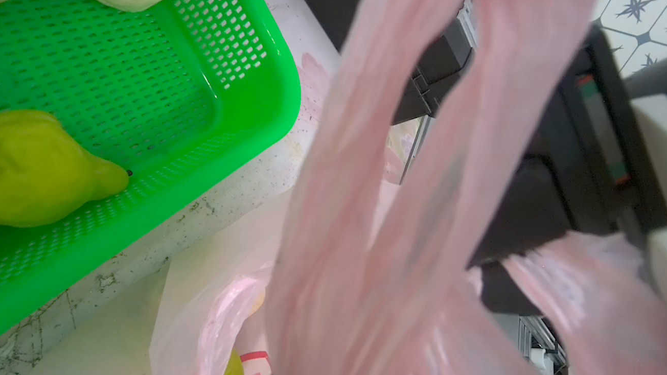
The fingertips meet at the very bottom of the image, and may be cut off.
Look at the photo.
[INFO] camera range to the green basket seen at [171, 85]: 34 cm.
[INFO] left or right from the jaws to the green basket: Left.
